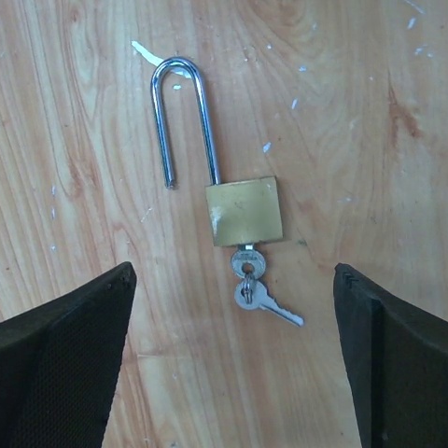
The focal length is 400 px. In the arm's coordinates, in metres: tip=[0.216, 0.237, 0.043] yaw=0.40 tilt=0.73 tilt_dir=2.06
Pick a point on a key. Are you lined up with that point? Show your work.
Key: at (264, 302)
Where the gripper would land, going straight down: (242, 258)
Error right in the image ≈ 0.010 m
Error up in the image ≈ -0.022 m
Image right, in the arm's axes = (cos(yaw), sin(yaw)) = (cos(0.40), sin(0.40)) = (0.921, 0.389)
Image up, in the arm's axes = (-sin(yaw), cos(yaw)) = (-0.389, 0.921)
Move = error right × image right + error up × image up = 0.010 × (0.921, 0.389) + (-0.022) × (-0.389, 0.921) = (0.018, -0.016) m
Target = tip + move = (0.216, 0.237) + (0.018, -0.016) = (0.234, 0.221) m
Distance to move = √(0.018² + (-0.016)²) = 0.024 m
Lined up (within 0.02 m)? 0.024 ≥ 0.02, so no
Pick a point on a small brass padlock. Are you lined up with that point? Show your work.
Small brass padlock: at (245, 217)
Where the gripper would land, going straight down: (242, 258)
Error right in the image ≈ 0.001 m
Error up in the image ≈ 0.019 m
Image right, in the arm's axes = (cos(yaw), sin(yaw)) = (cos(0.40), sin(0.40)) = (0.921, 0.389)
Image up, in the arm's axes = (-sin(yaw), cos(yaw)) = (-0.389, 0.921)
Move = error right × image right + error up × image up = 0.001 × (0.921, 0.389) + 0.019 × (-0.389, 0.921) = (-0.006, 0.018) m
Target = tip + move = (0.216, 0.237) + (-0.006, 0.018) = (0.210, 0.255) m
Distance to move = √((-0.006)² + 0.018²) = 0.019 m
Lined up (within 0.02 m)? 0.019 < 0.02, so yes
